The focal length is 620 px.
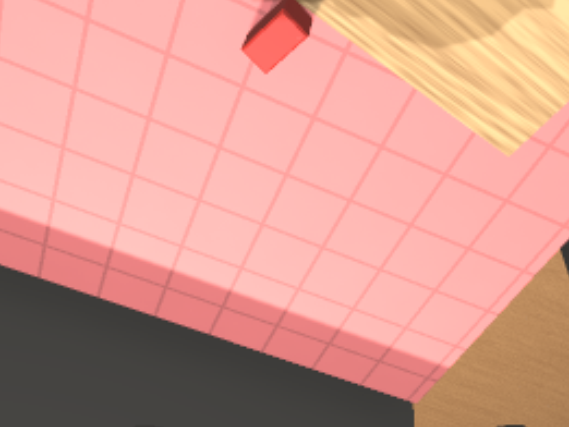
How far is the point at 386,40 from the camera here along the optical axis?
384mm

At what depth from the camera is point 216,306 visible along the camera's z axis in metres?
0.544

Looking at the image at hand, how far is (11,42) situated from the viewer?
420 millimetres

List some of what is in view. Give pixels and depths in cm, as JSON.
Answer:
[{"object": "block", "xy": [277, 33], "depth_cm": 36.0}]

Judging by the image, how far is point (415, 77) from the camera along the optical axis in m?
0.395

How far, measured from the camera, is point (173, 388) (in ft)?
1.780
